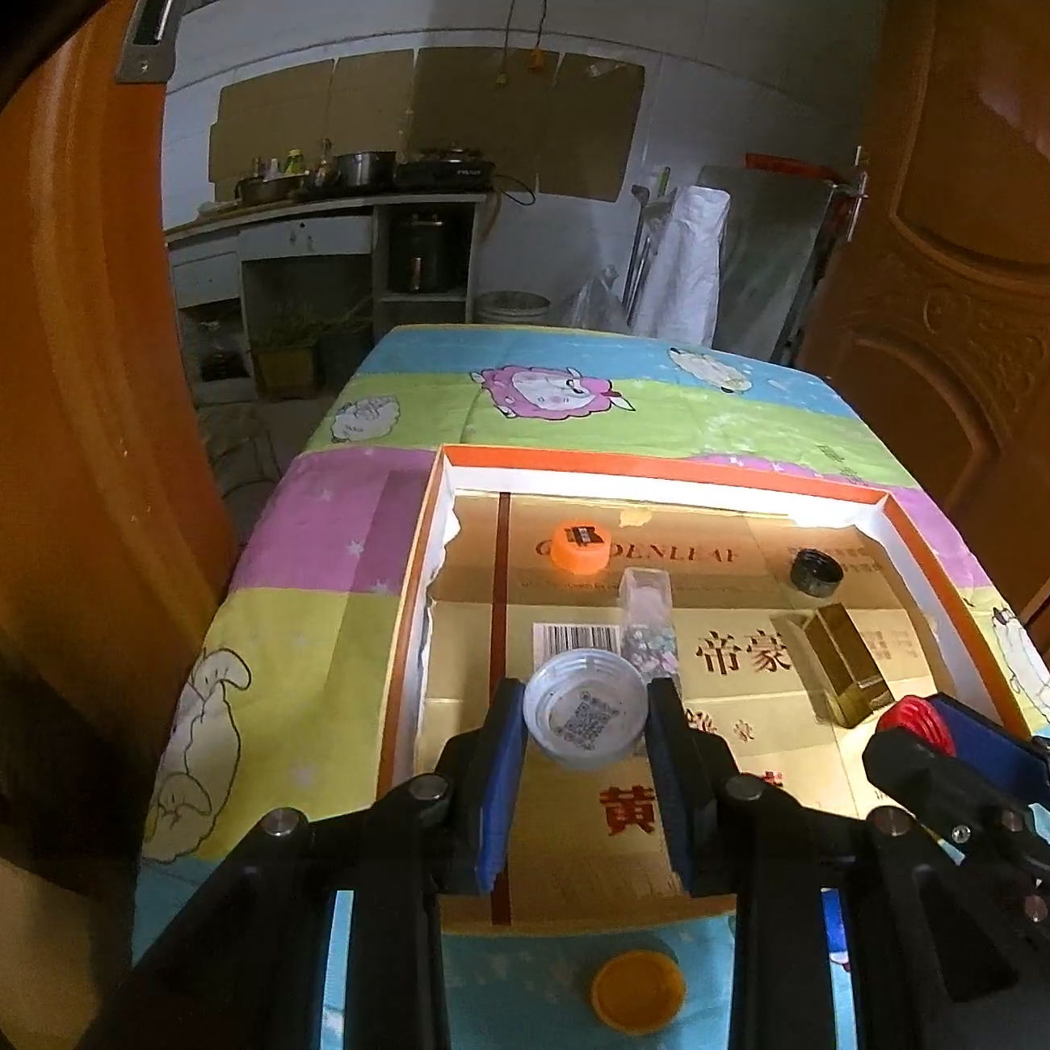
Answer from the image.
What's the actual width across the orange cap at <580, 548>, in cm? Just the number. 3.1
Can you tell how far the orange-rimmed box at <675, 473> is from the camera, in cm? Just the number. 28.5
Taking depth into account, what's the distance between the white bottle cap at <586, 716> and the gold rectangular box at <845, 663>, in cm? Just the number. 15.0
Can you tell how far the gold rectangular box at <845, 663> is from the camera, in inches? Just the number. 8.1
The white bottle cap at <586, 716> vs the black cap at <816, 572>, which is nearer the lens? white bottle cap
